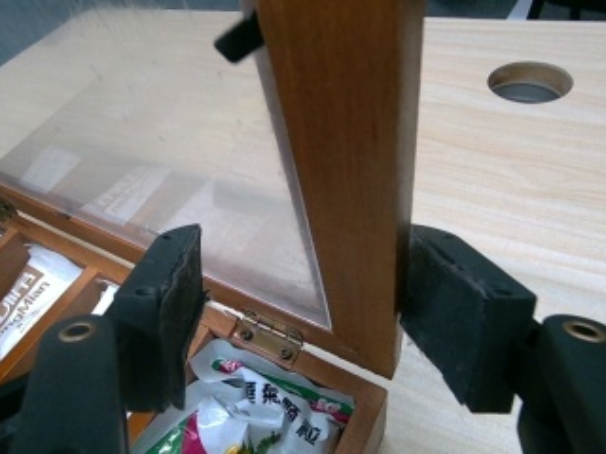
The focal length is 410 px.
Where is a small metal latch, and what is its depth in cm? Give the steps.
Location: (262, 333)
Endpoints: (239, 322), (299, 351)
Span in pixels = sqrt((299 - 239)**2 + (351 - 322)**2) = 67 px
Actual span ~ 2.4 cm
Distance = focal length * actual span / span in pixels = 410 * 2.4 / 67 = 14.7 cm
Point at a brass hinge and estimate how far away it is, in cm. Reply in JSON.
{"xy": [0, 209], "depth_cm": 22.4}
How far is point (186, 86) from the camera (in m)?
0.066
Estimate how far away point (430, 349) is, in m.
0.080
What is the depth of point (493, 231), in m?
0.210
